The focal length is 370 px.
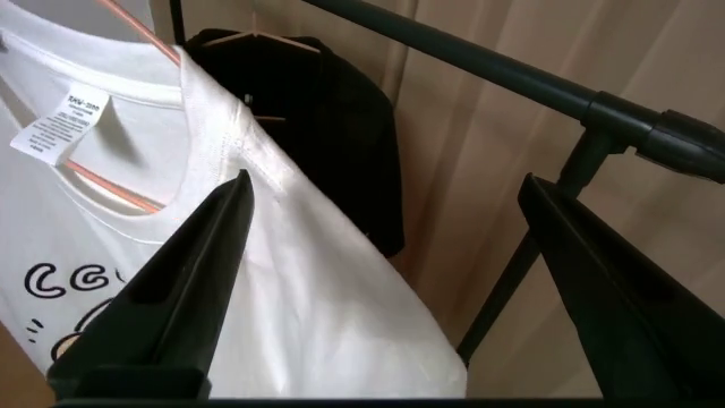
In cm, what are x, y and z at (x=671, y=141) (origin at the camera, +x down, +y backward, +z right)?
(-3.8, -22.6, 19.4)

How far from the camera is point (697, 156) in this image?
8.63 inches

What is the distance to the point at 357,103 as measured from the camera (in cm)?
59.5

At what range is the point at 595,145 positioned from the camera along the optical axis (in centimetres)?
26.0

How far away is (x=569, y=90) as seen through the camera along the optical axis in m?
0.260

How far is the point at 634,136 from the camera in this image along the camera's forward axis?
0.786 ft

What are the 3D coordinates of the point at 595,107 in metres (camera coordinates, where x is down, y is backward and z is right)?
(-0.066, -0.251, 0.162)

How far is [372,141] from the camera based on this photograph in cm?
60.3

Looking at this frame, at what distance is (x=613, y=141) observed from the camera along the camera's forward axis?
25.2 cm

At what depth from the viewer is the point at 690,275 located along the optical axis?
58.5 cm

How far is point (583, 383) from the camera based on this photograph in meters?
0.866
